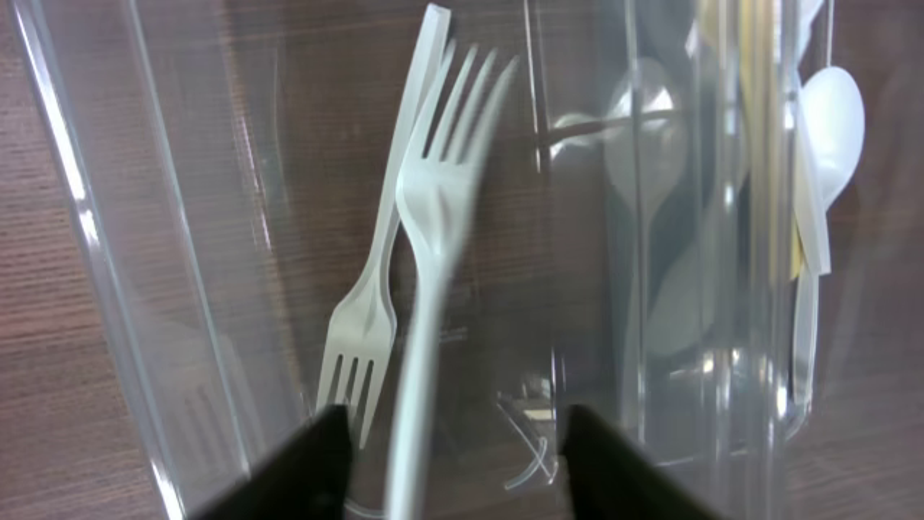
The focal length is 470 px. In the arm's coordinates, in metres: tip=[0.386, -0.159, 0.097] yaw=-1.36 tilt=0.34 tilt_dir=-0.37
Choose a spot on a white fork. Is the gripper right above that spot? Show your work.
White fork: at (441, 174)
Spot straight below the gripper: (411, 298)
Gap right in the image ≈ 0.012 m
Gap up in the image ≈ 0.052 m
Image right, in the arm's axes = (cos(yaw), sin(yaw)) = (cos(-1.36), sin(-1.36)) = (0.209, -0.978)
Image up, in the arm's axes = (-sin(yaw), cos(yaw)) = (0.978, 0.209)
Move = gap right · image right + gap up · image up = 0.012 · (0.209, -0.978) + 0.052 · (0.978, 0.209) = (0.053, -0.001) m
Goal = tip + move = (0.386, -0.159) + (0.053, -0.001) = (0.439, -0.160) m
Distance to move = √(0.053² + (-0.001)²) = 0.053 m
Lined up (within 0.02 m)? 0.053 ≥ 0.02, so no
